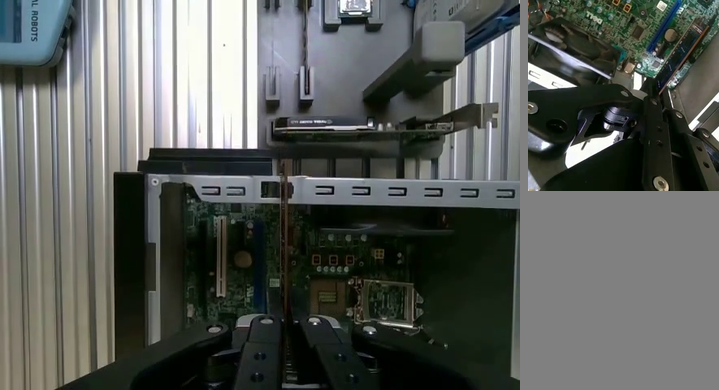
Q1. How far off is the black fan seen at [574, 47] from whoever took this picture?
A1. About 226mm

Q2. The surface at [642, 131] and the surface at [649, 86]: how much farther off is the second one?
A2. About 51mm

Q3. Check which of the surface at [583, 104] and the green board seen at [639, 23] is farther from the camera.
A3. The green board seen at [639, 23]

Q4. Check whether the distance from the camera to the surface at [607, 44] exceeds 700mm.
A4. No

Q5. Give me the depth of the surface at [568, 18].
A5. About 319mm

